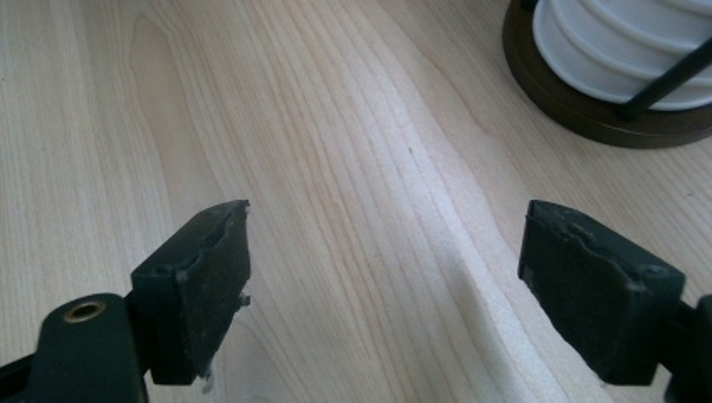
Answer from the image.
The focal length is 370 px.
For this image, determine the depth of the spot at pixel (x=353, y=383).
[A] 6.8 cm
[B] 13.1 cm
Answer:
B
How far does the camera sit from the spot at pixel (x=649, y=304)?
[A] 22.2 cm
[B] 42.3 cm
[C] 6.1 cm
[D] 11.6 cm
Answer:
C
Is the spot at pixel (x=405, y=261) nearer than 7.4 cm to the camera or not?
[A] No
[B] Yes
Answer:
A
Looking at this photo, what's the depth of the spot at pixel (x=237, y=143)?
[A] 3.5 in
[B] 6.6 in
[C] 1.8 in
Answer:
B
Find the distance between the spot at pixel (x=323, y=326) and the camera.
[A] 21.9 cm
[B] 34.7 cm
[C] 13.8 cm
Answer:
C
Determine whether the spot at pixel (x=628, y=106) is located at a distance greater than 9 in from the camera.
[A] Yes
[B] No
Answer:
B
